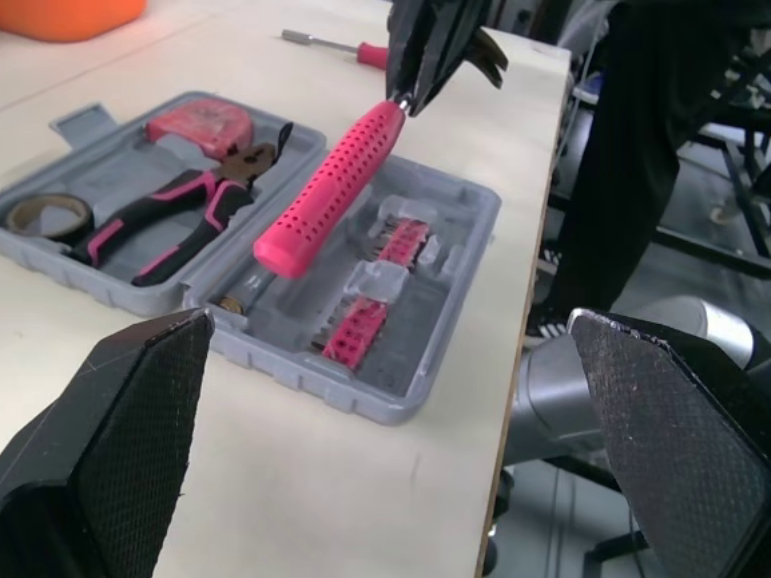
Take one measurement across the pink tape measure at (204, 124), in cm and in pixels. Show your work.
Physical size: about 6.3 cm
Edge pixels: (164, 113), (252, 139)
Size in the image = sqrt((252 - 164)^2 + (139 - 113)^2) = 92 px
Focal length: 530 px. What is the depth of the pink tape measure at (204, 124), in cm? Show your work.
Distance = focal length * physical size / size in the image = 530 * 6.3 / 92 = 36.3 cm
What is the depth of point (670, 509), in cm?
7.3
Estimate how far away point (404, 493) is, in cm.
20.9
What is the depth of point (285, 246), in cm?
20.4
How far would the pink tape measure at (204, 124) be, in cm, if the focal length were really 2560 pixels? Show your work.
Distance = focal length * physical size / size in the image = 2560 * 6.3 / 92 = 175.3 cm
